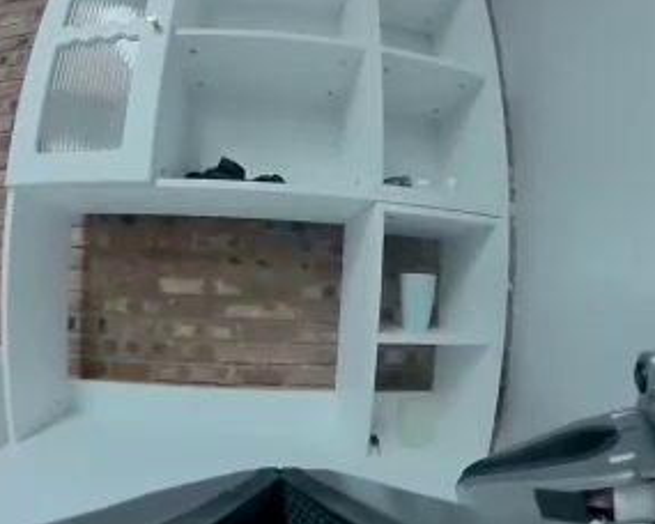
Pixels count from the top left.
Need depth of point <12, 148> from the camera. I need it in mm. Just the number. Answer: 509
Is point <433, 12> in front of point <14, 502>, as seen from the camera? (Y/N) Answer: N
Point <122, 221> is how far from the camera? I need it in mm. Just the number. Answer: 850
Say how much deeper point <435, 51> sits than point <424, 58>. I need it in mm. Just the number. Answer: 262
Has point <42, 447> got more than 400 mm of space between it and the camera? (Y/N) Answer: Y
